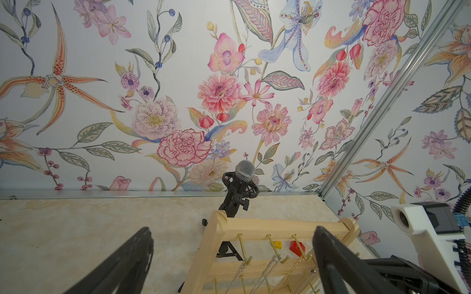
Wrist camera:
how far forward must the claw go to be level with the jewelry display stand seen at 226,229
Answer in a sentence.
The approach-axis offset between the TCP and the jewelry display stand seen at 226,229 is 0.059m.

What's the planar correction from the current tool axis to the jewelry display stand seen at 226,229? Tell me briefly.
Move the gripper 0.007m left and 0.072m down.

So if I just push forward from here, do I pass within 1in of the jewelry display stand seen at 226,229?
no

